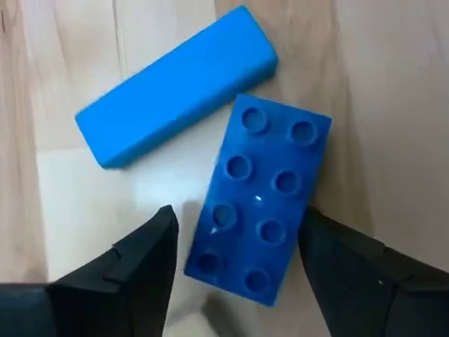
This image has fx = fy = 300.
* **width across the blue block near [225, 60]:** 1.0 inches
* **the blue block near [225, 60] overall length:** 3.0 inches
* **depth at the blue block near [225, 60]:** 4.2 inches
